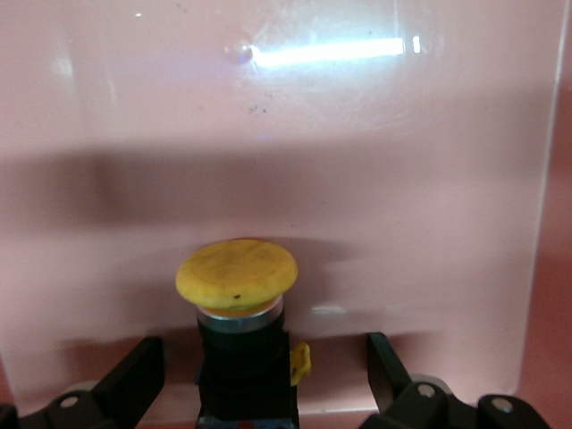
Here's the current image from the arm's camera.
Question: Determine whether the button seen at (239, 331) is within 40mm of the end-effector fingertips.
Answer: No

